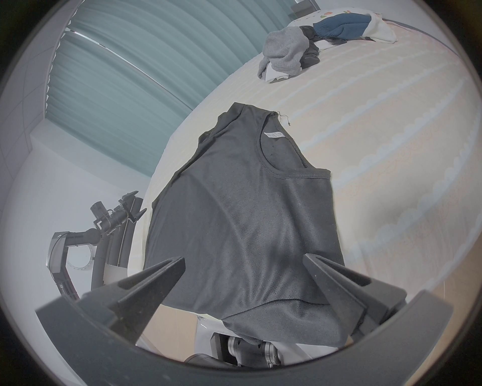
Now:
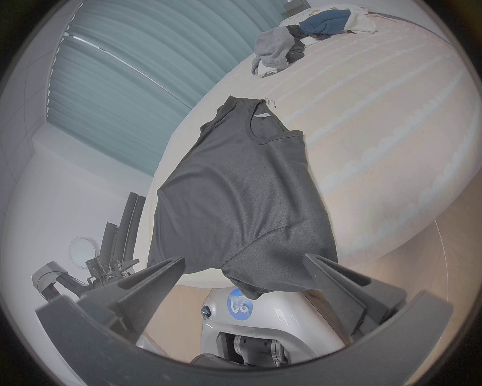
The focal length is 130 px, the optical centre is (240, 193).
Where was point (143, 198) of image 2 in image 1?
[140, 200]
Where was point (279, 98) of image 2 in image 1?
[293, 113]
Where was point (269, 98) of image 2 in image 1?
[281, 111]
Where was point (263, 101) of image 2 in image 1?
[275, 114]
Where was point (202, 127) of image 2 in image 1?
[201, 137]
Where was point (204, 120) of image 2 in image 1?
[205, 127]
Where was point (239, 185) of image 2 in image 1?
[244, 228]
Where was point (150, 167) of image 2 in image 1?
[148, 168]
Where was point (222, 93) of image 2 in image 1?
[224, 96]
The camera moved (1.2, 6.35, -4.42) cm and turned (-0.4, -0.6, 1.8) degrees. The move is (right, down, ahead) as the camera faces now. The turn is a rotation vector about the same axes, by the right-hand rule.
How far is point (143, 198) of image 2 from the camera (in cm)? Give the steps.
In image 1: (140, 200)
Lens distortion: too large to triangulate
Estimated depth ≈ 207.2 cm
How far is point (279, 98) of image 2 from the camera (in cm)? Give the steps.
In image 1: (293, 113)
Lens distortion: too large to triangulate
Estimated depth ≈ 26.7 cm
